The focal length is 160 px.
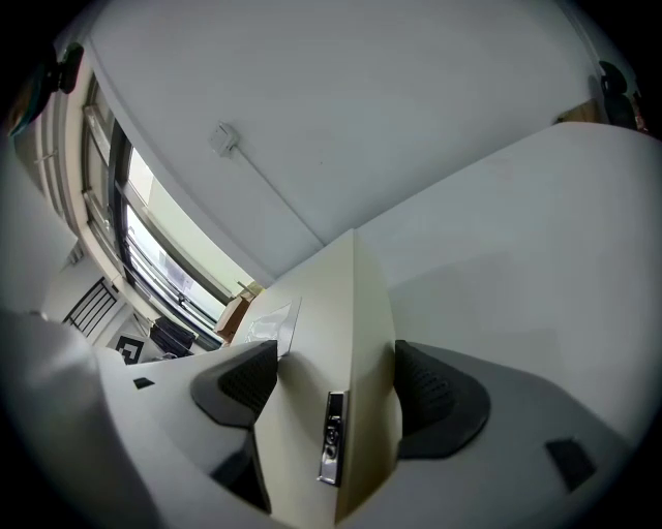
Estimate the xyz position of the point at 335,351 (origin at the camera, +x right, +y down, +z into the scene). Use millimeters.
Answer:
(3, 46, 76)

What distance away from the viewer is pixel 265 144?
37.5 centimetres

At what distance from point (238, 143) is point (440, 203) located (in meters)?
0.579

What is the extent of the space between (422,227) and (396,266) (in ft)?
0.292

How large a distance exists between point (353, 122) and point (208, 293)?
1.804m

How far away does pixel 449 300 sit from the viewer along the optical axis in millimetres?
135

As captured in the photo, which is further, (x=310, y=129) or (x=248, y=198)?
(x=248, y=198)

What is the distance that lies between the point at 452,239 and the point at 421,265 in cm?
5.8

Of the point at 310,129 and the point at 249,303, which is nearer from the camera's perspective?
the point at 310,129

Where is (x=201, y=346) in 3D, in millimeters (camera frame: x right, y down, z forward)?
(-2445, 1546, 2243)

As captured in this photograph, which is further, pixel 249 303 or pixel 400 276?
pixel 249 303

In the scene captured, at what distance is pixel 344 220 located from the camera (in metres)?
0.485

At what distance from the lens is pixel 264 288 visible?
690 millimetres

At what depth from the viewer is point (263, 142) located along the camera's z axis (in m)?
0.371

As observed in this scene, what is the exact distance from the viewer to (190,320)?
6.305 feet

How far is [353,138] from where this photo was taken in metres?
0.345

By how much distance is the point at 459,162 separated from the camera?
12.62 inches

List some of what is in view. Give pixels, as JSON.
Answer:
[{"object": "small metal clip", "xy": [331, 439]}, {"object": "folder", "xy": [333, 300]}]
